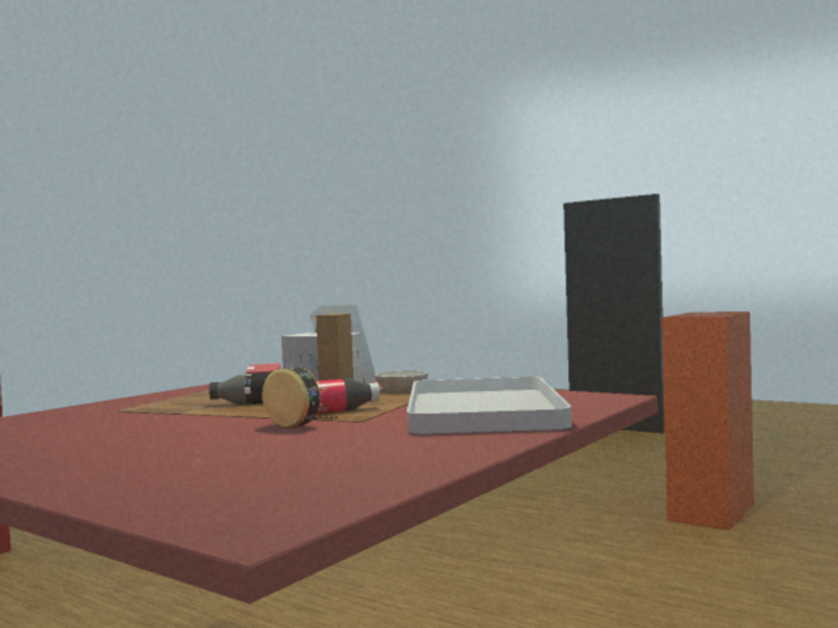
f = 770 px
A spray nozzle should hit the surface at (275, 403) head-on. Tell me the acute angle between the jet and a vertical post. 90 deg
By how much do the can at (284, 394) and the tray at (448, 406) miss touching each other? 12.4 cm
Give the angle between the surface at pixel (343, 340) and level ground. 90 deg
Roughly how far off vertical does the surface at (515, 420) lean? 0 deg
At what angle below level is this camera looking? 2 deg
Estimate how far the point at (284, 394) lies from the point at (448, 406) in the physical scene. 26.2 cm
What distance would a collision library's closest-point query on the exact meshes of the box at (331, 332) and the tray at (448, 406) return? 10.2 cm
